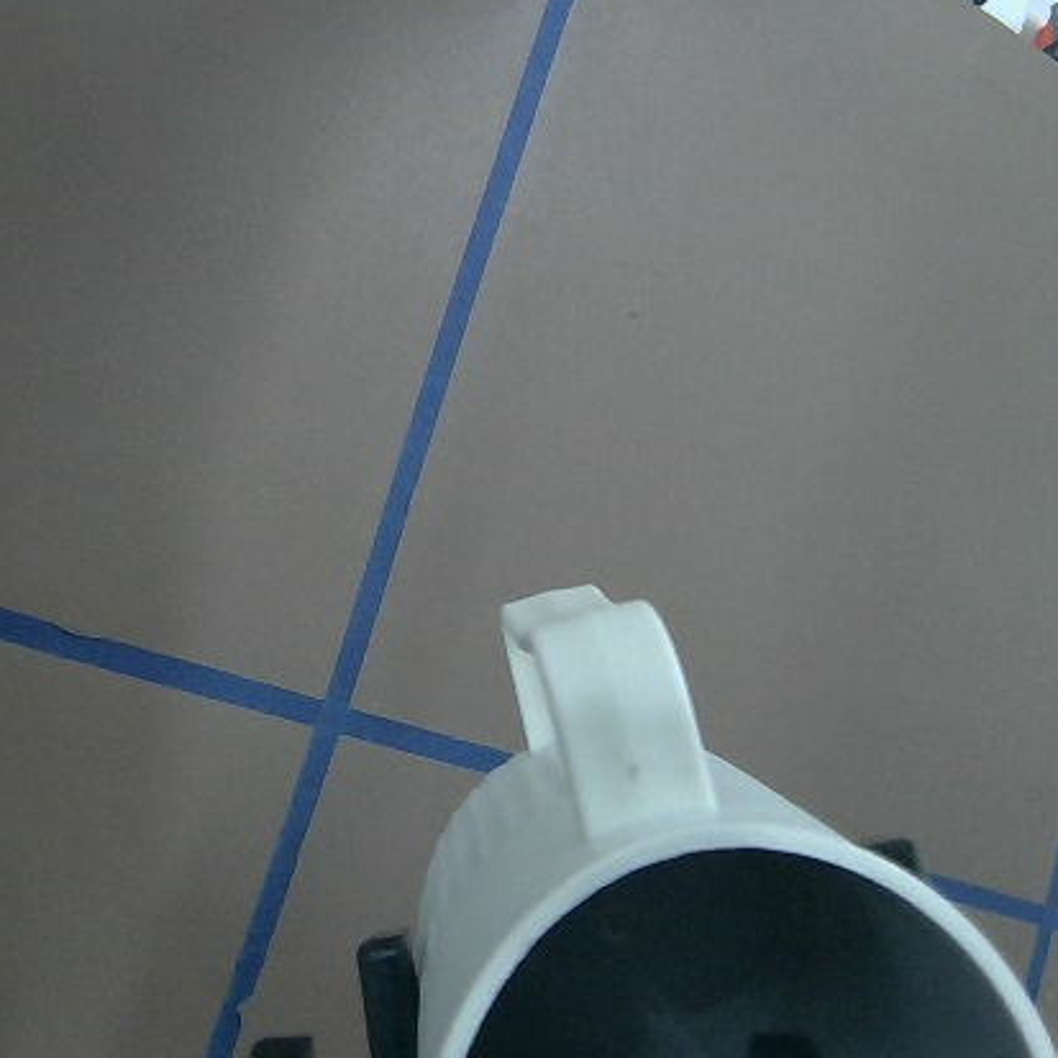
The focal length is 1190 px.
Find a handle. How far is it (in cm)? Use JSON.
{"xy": [598, 680], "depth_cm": 17.7}
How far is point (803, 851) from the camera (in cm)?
18.2
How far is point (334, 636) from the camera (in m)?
0.428
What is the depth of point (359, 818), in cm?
43.2
